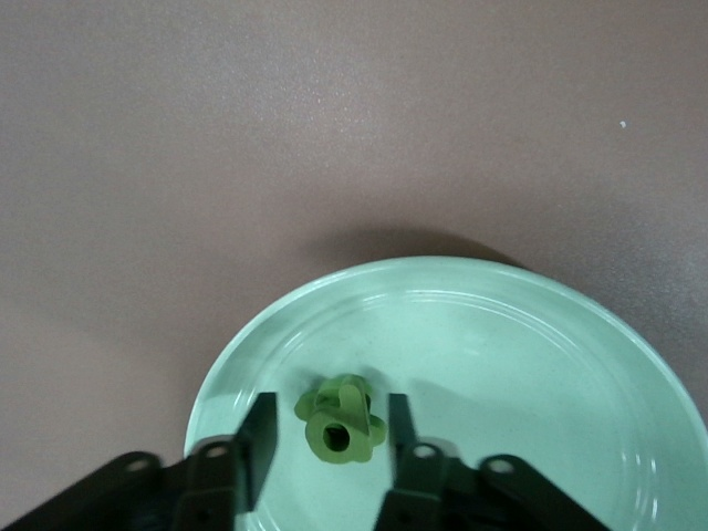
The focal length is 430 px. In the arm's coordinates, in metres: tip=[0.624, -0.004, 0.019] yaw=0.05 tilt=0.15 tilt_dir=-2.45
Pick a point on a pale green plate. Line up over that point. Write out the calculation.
Pale green plate: at (510, 364)
Where the gripper would land: (330, 432)
Offset right in the picture: about 0.070 m
Offset up in the picture: about 0.023 m
Picture right, in the arm's axes = (cos(yaw), sin(yaw)) = (cos(0.05), sin(0.05)) = (0.999, 0.050)
Picture up, in the arm's axes = (-sin(yaw), cos(yaw)) = (-0.050, 0.999)
Move = offset right * picture right + offset up * picture up = 0.070 * (0.999, 0.050) + 0.023 * (-0.050, 0.999) = (0.069, 0.026) m
Target = tip + move = (0.624, -0.004) + (0.069, 0.026) = (0.693, 0.022) m
Length of the move = sqrt(0.069^2 + 0.026^2) = 0.074 m
Lined up before the move (within 0.02 m)? 0.074 >= 0.02, so no
